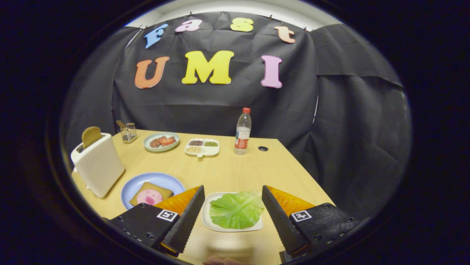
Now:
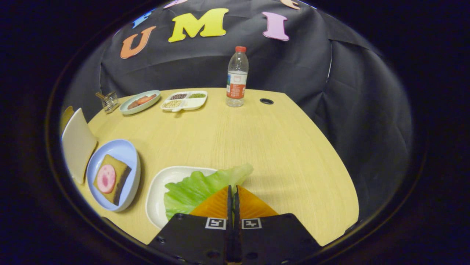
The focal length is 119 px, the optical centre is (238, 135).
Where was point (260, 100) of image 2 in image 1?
[258, 148]
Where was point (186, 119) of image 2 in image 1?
[207, 163]
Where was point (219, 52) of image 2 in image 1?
[225, 102]
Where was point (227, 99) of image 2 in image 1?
[235, 148]
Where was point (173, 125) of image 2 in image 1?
[198, 167]
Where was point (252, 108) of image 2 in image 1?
[253, 155]
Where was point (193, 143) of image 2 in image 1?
[218, 180]
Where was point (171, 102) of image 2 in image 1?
[192, 148]
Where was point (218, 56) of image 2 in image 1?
[225, 106]
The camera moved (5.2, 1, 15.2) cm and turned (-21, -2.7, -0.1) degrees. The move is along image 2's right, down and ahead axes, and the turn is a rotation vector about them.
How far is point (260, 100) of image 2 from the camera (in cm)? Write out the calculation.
Match in image 1: (258, 148)
Lens distortion: too large to triangulate
Estimated depth ≈ 47.1 cm
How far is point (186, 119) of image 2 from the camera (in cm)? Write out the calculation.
Match in image 1: (207, 163)
Lens distortion: too large to triangulate
Estimated depth ≈ 32.0 cm
